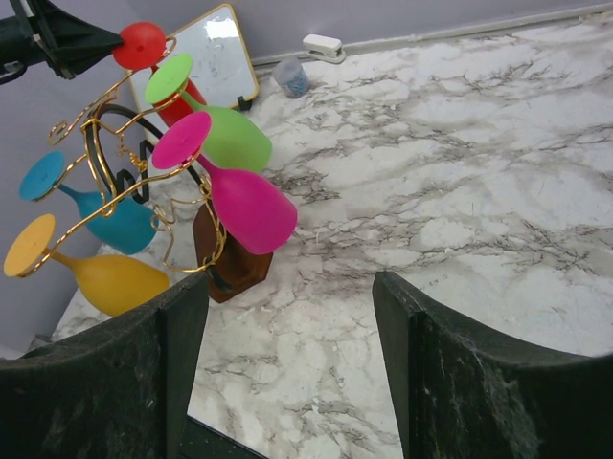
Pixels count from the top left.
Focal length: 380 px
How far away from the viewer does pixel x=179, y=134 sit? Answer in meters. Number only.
0.38
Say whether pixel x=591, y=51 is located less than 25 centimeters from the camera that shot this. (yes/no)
no
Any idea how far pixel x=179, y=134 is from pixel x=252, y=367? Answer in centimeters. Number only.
33
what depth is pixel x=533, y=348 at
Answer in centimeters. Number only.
7
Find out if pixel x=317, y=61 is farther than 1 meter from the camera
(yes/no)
no
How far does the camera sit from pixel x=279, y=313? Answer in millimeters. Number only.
552
